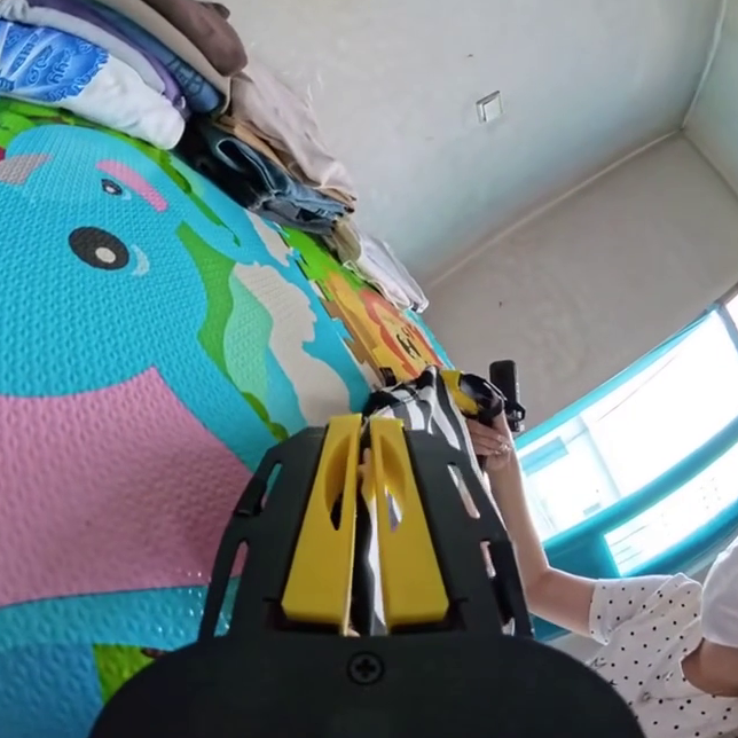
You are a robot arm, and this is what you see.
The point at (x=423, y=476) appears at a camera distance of 9 cm.
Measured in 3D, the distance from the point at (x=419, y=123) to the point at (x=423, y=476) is 123 cm.
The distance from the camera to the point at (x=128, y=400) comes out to 14 cm.
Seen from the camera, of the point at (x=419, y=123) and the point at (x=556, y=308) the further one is the point at (x=556, y=308).
